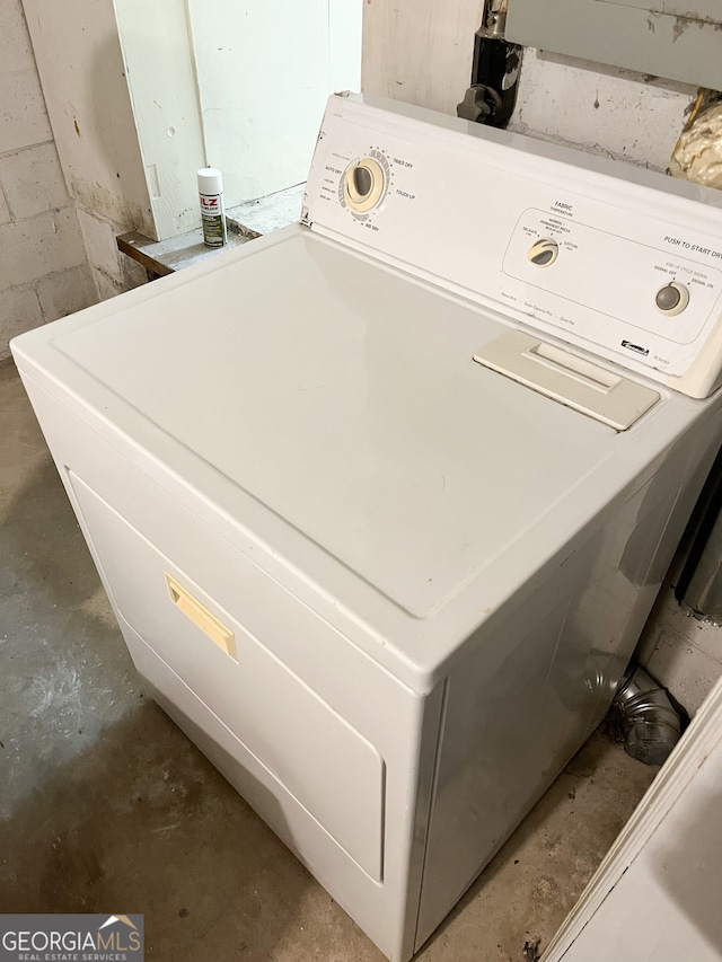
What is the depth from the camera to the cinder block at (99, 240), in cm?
214.8
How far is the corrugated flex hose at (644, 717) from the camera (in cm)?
132.2
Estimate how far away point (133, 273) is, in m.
2.039
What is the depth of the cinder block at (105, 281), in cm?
227.3
